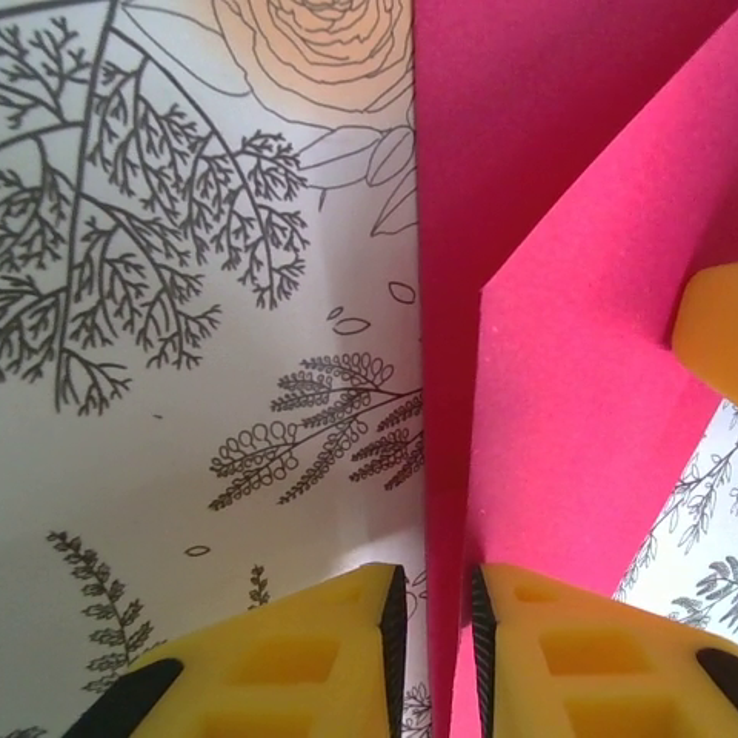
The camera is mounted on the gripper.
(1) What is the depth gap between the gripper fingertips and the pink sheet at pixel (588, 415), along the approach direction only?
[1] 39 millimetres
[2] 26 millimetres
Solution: 1
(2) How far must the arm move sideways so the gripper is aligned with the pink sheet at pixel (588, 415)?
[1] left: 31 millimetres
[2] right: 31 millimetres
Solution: 2
